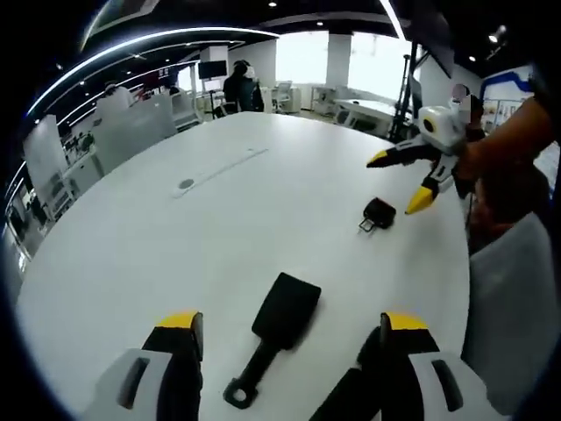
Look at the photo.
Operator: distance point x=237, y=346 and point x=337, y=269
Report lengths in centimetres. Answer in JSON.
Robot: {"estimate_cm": 15.9}
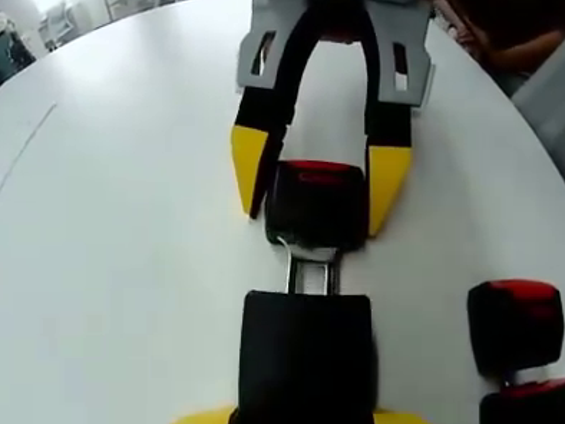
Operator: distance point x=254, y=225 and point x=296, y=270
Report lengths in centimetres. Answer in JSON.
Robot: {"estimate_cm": 3.7}
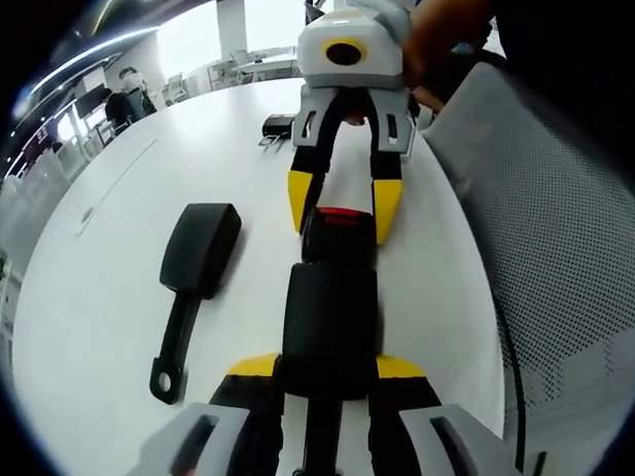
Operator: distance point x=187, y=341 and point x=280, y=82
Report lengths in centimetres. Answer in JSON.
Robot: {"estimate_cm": 74.1}
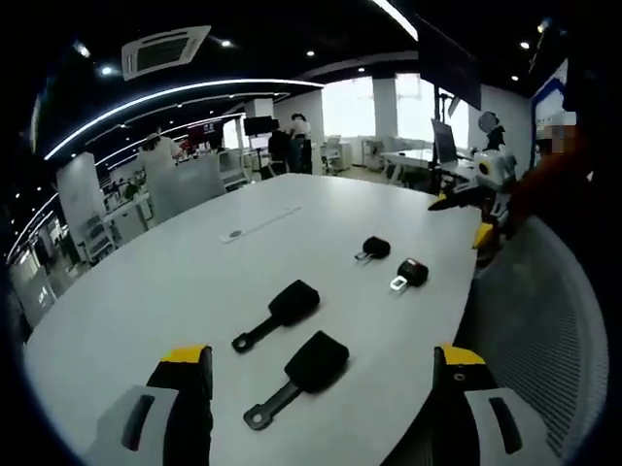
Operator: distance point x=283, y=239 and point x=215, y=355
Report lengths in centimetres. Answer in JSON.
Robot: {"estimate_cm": 30.2}
